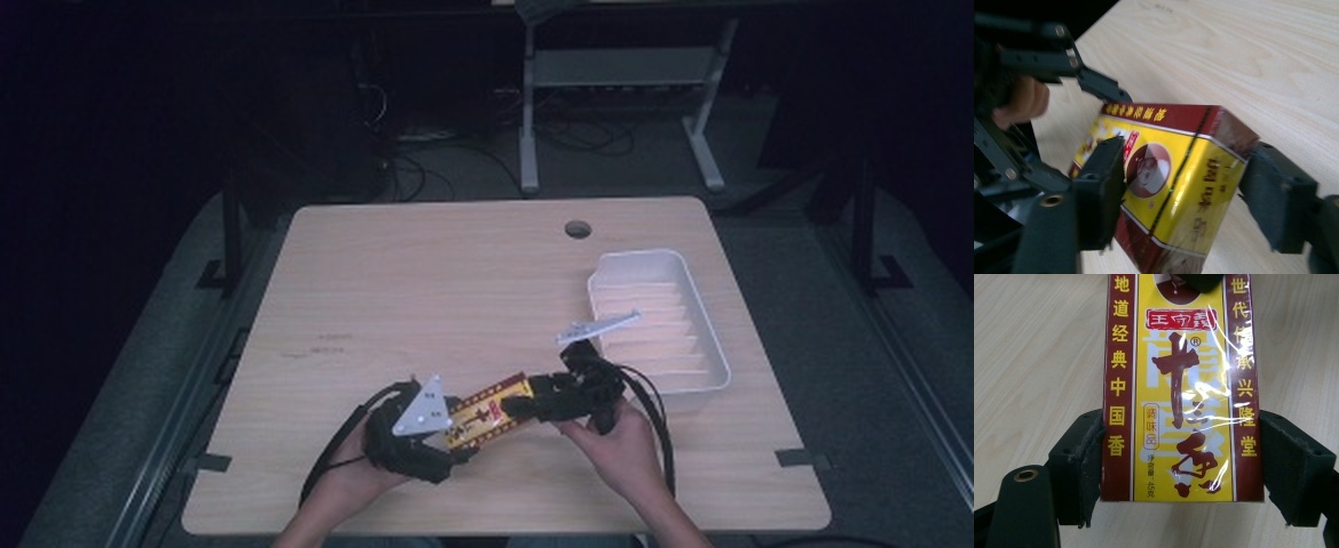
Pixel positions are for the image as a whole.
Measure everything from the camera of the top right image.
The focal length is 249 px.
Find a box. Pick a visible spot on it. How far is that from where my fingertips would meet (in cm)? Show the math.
Where the fingertips would meet: pixel (1178, 151), depth ≈ 11.2 cm
Box: pixel (1174, 171), depth ≈ 8.1 cm
Ahead = object depth − fingertip depth = 8.1 − 11.2 = -3.1 cm
Right of the fingertips ≈ -0.4 cm
Down from the fingertips ≈ 0.5 cm
Straight-line distance = √(ahead² + right² + down²) = √((-3.1)² + (-0.4)² + 0.5²) = 3.2 cm
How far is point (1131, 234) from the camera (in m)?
0.10
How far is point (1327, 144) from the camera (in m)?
0.16
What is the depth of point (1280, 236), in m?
0.07
